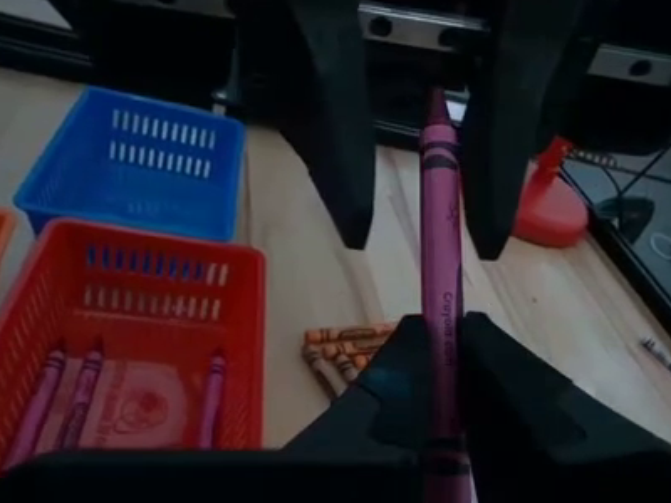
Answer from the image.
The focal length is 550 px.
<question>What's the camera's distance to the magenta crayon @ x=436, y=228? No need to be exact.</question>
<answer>106 mm</answer>
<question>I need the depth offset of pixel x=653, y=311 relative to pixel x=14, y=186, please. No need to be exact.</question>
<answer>109 mm</answer>
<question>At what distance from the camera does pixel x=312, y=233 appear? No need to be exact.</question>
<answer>447 mm</answer>
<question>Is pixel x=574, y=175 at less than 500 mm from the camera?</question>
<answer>no</answer>
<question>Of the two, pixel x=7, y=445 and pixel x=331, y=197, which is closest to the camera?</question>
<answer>pixel x=331, y=197</answer>
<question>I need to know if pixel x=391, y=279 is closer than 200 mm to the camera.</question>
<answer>no</answer>
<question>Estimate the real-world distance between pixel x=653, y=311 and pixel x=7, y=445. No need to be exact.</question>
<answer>517 mm</answer>
